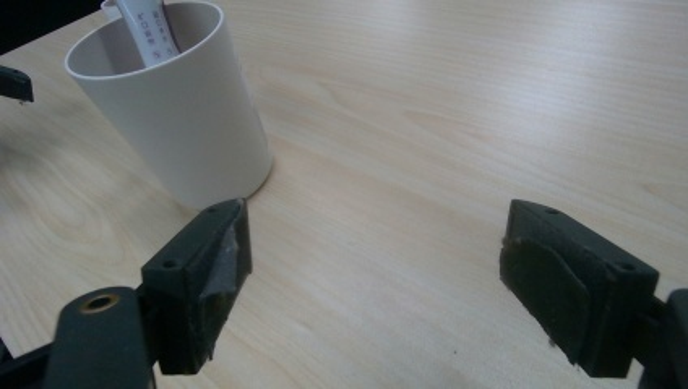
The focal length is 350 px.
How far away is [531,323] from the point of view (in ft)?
0.49

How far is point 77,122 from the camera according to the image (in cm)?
31.6

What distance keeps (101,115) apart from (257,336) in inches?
10.74

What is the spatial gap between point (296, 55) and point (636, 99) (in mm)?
268

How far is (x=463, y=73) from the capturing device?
277mm

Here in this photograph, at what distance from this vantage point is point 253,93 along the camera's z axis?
30.2 centimetres

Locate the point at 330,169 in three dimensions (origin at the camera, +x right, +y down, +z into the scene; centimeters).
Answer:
(-0.8, -1.7, 22.9)

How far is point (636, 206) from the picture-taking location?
17.7 cm

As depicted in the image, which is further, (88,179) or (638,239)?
(88,179)

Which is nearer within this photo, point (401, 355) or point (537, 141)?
point (401, 355)

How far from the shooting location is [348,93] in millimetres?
281

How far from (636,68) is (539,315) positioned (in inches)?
10.34

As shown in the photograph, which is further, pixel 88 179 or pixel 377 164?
pixel 88 179

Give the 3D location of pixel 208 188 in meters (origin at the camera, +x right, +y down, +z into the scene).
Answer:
(-0.079, -0.004, 0.208)

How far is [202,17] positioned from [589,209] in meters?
0.23

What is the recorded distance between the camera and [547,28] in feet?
1.00

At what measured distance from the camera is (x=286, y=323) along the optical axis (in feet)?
0.55
